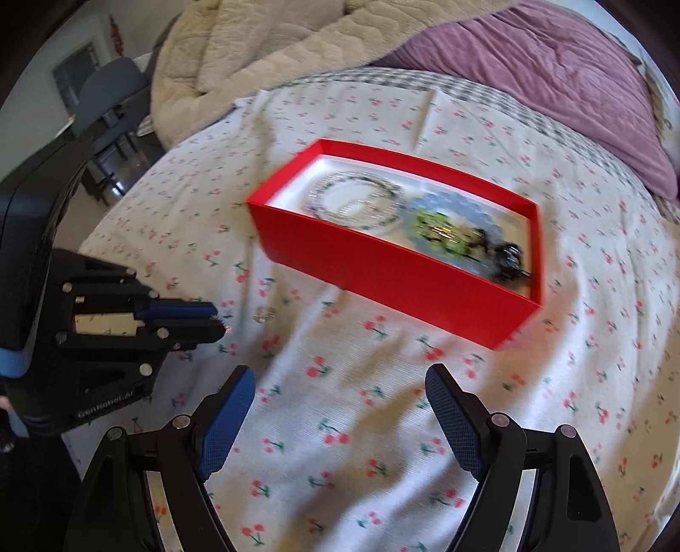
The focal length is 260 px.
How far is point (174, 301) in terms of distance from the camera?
0.473 feet

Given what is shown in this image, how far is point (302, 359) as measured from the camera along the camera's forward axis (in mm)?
154

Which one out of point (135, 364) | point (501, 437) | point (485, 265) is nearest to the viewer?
point (501, 437)

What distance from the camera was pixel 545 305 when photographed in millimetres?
150

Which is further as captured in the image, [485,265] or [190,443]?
[485,265]

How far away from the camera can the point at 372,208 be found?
166mm

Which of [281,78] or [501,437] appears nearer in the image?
[501,437]

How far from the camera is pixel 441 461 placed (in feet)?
0.363

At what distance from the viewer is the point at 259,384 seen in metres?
0.148

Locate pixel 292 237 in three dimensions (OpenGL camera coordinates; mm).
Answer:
(-30, 38, -155)

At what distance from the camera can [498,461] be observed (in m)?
0.052

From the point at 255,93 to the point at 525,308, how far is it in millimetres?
555

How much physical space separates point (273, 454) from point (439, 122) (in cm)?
36.8

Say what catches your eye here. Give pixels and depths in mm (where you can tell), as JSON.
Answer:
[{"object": "red box", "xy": [382, 271], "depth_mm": 140}, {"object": "purple pillow", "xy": [552, 76]}, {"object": "grey chair", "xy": [106, 98]}, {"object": "beige blanket", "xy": [254, 46]}]

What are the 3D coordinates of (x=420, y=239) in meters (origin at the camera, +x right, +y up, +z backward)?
(0.042, 0.031, -0.133)

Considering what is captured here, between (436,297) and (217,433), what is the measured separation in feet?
0.395

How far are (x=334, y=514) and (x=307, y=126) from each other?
0.392 m

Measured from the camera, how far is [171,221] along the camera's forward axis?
0.789 feet
